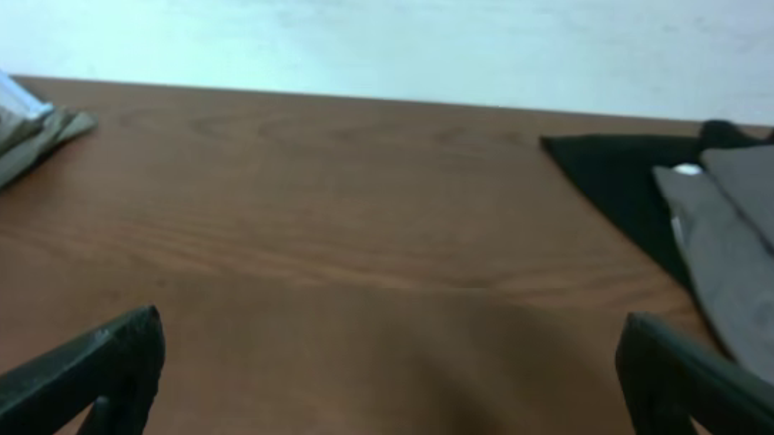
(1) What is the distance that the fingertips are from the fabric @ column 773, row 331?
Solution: 0.401 m, roughly.
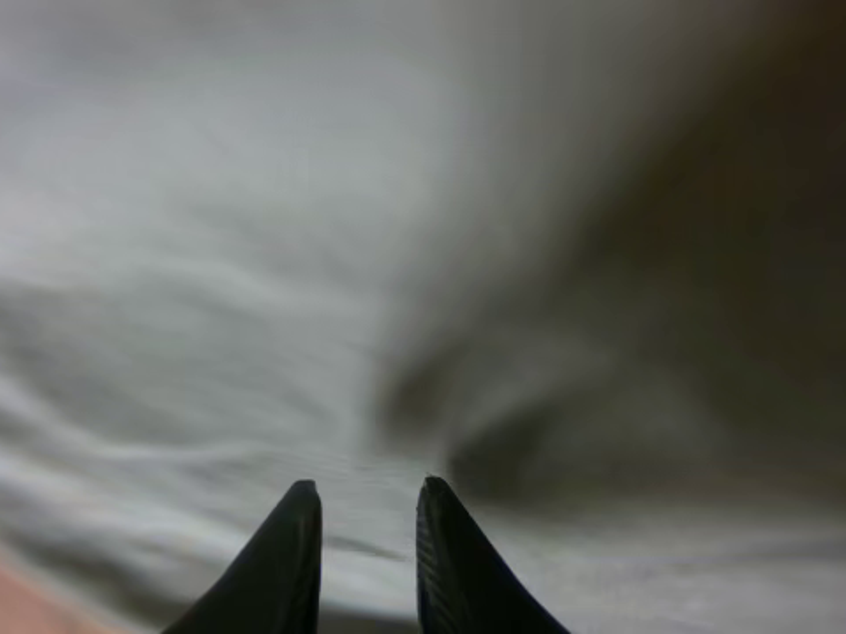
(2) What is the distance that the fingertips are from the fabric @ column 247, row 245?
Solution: 0.066 m, roughly.
